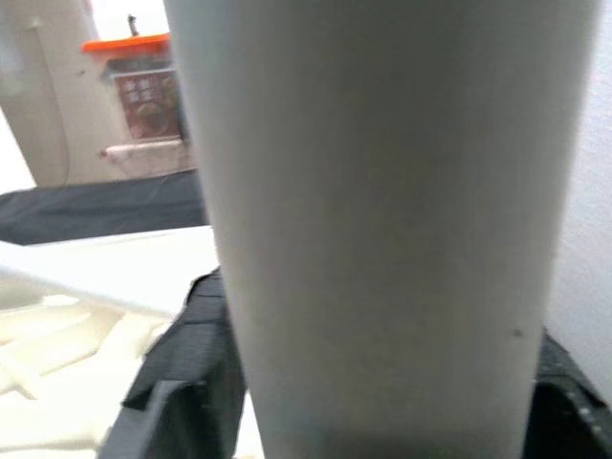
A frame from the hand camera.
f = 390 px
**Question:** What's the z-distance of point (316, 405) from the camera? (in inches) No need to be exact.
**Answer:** Approximately 2 inches.

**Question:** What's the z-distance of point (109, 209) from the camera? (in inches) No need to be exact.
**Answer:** Approximately 32 inches.

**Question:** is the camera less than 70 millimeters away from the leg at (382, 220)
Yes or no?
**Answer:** Yes

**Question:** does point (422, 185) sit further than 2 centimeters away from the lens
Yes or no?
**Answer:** Yes

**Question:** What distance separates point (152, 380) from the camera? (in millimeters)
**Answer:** Close to 60 millimeters.

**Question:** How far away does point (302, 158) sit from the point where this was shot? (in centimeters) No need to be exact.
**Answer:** Looks like 4 centimeters.

